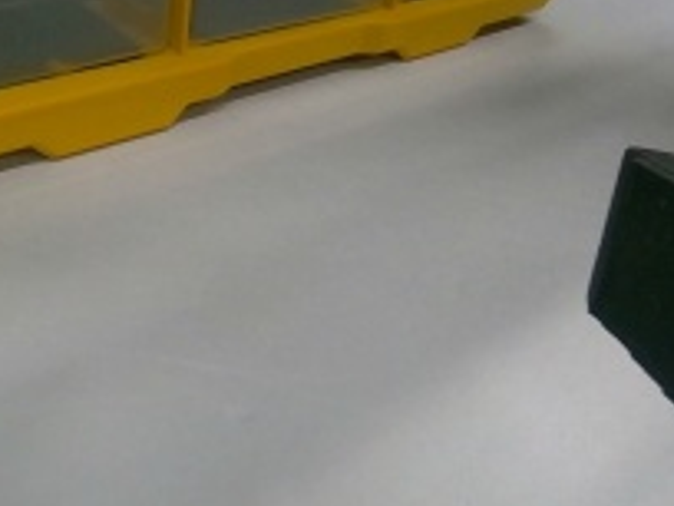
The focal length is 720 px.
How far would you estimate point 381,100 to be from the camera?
0.322 metres

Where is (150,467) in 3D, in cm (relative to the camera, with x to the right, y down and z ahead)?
(-4.2, 4.8, 15.7)

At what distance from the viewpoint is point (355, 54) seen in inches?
12.98

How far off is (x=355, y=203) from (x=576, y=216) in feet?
0.268

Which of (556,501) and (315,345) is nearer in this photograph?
(556,501)

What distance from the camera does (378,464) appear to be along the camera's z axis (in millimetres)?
173

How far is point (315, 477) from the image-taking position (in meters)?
0.166

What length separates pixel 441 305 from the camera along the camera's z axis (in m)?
0.223

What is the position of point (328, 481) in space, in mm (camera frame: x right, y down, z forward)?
(-3, 51, 166)

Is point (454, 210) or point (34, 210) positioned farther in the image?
point (454, 210)

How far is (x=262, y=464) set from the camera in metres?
0.165

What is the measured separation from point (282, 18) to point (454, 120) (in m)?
0.086

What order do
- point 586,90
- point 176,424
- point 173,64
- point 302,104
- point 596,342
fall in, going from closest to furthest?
point 176,424 → point 596,342 → point 173,64 → point 302,104 → point 586,90

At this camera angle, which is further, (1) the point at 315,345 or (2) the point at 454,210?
(2) the point at 454,210

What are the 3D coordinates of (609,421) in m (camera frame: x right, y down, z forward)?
(0.068, 0.043, 0.201)

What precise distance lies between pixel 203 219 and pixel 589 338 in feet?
0.394

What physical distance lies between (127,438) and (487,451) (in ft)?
0.282

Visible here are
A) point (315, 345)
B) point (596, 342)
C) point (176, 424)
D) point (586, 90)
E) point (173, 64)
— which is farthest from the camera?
point (586, 90)

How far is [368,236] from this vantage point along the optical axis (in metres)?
0.242

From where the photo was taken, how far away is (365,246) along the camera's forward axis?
0.778ft

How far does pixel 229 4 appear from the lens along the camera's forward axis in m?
0.270

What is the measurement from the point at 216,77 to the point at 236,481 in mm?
165

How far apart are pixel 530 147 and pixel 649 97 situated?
101 mm
